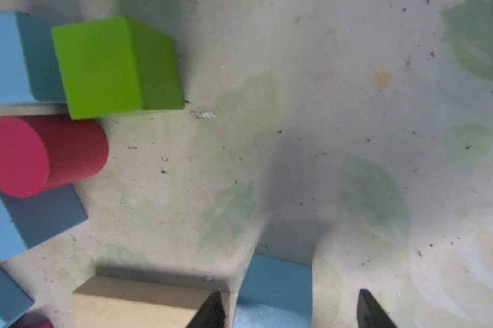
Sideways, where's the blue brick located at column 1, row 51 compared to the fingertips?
Close to 10.3 cm left.
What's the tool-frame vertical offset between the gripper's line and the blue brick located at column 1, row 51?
Around 7.7 cm up, I think.
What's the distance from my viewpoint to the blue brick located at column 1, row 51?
About 9.3 cm.
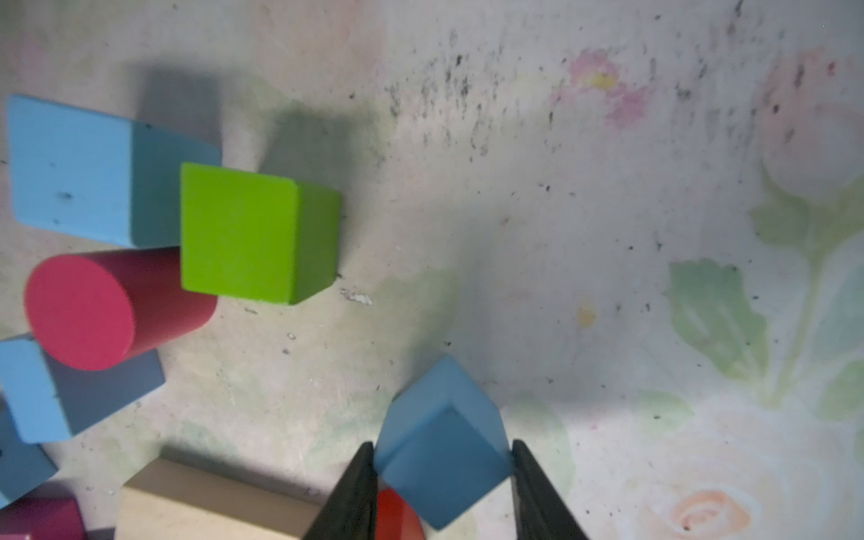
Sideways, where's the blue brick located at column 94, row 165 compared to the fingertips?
Close to 8.5 cm left.
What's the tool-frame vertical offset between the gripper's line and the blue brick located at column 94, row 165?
Around 7.8 cm up, I think.
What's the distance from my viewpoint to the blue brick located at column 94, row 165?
About 7.5 cm.
